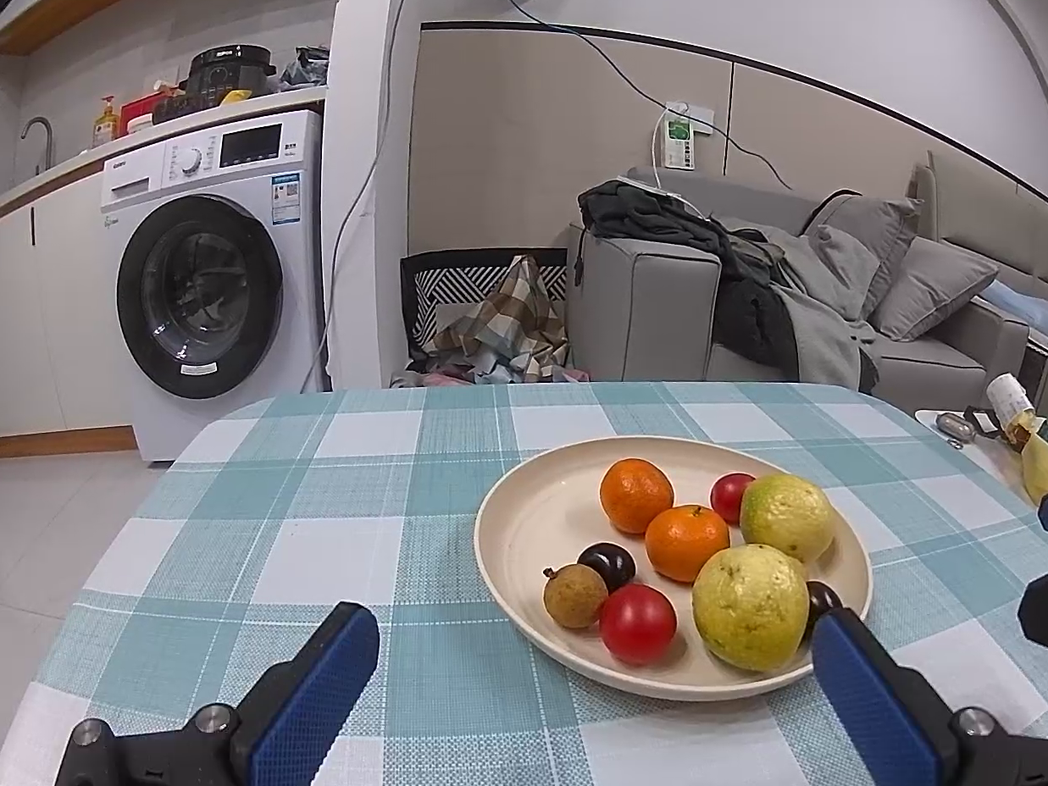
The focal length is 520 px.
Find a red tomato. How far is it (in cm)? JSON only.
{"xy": [639, 623], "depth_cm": 19.5}
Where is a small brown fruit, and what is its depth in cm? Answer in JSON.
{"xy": [573, 593], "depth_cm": 21.3}
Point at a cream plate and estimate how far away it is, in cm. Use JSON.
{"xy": [540, 512], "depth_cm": 28.7}
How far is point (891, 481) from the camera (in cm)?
37.2
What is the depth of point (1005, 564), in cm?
27.7
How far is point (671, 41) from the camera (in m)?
1.406
